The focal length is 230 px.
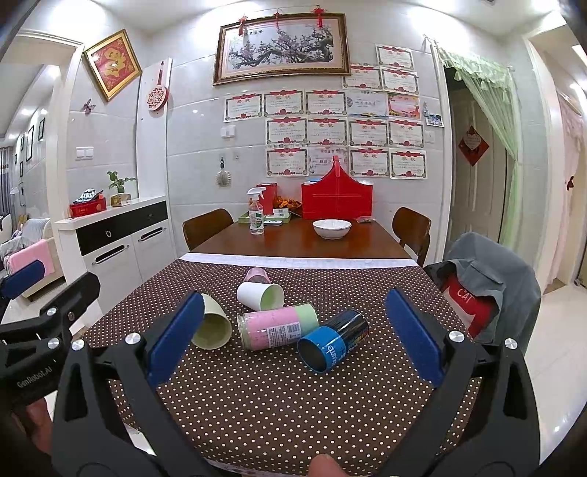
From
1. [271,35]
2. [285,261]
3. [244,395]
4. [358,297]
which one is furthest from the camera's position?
[271,35]

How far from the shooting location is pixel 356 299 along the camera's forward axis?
1.654 feet

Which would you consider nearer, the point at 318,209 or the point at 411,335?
the point at 411,335

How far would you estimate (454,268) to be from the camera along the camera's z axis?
0.653 m

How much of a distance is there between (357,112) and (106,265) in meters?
1.844

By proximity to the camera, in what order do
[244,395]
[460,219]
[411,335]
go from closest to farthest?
[411,335] → [244,395] → [460,219]

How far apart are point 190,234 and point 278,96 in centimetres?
105.7

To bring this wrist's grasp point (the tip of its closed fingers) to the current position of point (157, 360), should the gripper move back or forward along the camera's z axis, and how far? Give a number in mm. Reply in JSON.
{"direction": "back", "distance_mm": 69}

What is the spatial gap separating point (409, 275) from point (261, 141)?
49.08 inches

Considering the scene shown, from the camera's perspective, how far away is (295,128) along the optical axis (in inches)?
55.07

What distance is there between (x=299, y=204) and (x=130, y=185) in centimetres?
144.2

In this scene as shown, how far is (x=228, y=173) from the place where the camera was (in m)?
1.526

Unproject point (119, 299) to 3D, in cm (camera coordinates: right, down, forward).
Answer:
(-109.8, 45.5, 104.4)

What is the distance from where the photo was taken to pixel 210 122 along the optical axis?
1.445 meters

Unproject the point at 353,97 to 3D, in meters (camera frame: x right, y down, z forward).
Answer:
(0.389, -0.857, 1.293)

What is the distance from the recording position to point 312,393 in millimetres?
260

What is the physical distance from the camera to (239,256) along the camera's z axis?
782 millimetres

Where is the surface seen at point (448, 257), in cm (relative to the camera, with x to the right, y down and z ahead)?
(61.6, 12.4, 75.1)

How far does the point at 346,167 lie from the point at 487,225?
1612mm

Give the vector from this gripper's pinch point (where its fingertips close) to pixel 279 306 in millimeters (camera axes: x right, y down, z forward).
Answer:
(-35, 137, 338)

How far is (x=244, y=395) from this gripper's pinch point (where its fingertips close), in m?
0.255

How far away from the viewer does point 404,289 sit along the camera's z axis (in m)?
0.522

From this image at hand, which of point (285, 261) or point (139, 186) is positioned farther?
point (139, 186)

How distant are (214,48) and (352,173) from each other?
145.9cm

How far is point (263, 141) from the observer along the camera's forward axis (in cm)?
144.4

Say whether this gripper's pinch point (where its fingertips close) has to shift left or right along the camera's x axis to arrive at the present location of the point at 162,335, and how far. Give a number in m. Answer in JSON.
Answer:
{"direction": "left", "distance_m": 0.053}

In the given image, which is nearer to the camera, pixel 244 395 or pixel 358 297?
pixel 244 395
